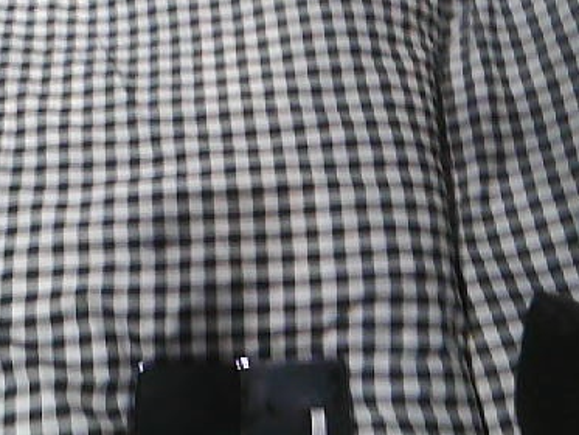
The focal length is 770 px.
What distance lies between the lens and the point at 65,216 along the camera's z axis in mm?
644

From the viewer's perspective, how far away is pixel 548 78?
74.3cm

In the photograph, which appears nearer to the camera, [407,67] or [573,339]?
[573,339]

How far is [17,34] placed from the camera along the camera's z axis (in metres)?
0.74

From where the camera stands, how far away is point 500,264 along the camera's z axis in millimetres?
692

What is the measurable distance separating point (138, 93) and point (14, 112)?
11.8cm

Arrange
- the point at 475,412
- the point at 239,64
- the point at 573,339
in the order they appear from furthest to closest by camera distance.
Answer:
the point at 239,64
the point at 475,412
the point at 573,339

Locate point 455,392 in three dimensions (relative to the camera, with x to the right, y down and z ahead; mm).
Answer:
(126, 132, 607)

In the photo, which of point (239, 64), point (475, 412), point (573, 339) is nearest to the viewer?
point (573, 339)

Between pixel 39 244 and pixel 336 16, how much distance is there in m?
0.34

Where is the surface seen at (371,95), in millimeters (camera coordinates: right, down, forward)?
(74, -109, 683)

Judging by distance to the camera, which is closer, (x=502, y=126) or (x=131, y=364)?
(x=131, y=364)

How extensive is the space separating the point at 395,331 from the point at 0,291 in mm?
316

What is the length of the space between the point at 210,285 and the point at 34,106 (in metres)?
0.24

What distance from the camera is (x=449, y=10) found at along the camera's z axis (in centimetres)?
79.4

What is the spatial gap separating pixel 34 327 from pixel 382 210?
0.29 metres

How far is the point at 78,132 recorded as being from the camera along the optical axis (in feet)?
2.23

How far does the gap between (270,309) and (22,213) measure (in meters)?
0.23

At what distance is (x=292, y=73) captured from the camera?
692mm

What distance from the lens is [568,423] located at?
0.12m

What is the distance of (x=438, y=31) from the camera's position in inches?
30.40

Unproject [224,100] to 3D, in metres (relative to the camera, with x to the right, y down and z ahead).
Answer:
(-0.058, -0.106, 0.684)

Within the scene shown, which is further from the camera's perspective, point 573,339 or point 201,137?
point 201,137
